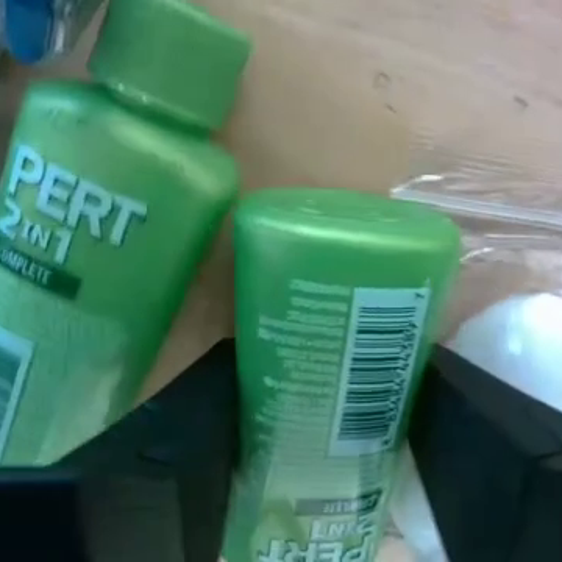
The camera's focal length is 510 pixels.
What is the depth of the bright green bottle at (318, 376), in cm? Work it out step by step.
Physical span ≈ 3.1 cm
Edges: (238, 373), (419, 380)
Span in pixels = √((419 - 238)² + (380 - 373)²) = 181 px
Depth = focal length × physical span / span in pixels = 510 × 3.1 / 181 = 8.7 cm
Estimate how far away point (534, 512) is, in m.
0.064
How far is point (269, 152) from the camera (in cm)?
10.1
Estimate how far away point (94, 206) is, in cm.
7.6
